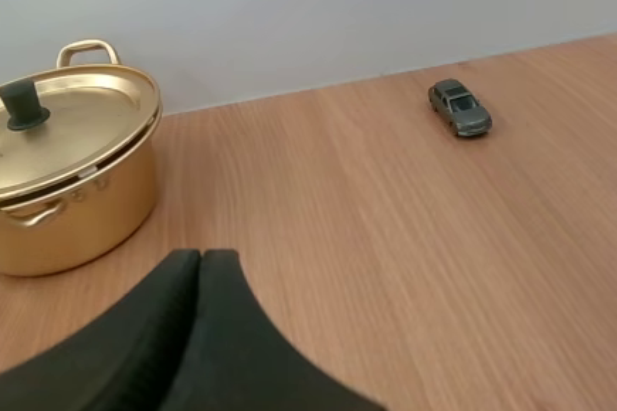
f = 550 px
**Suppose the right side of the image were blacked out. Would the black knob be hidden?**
no

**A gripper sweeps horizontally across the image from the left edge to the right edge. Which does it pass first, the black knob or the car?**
the black knob

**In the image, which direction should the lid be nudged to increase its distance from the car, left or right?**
left

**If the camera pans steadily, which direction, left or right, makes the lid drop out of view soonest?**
right

